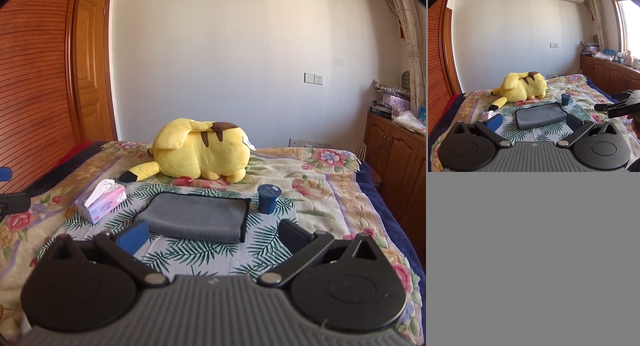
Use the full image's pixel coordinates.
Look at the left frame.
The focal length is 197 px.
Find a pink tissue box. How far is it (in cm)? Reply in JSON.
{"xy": [103, 203], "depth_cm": 50.3}
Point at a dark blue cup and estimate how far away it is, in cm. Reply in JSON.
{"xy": [269, 198], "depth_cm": 51.2}
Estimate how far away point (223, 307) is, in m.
0.044
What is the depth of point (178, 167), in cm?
72.9
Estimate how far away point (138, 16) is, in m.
1.314
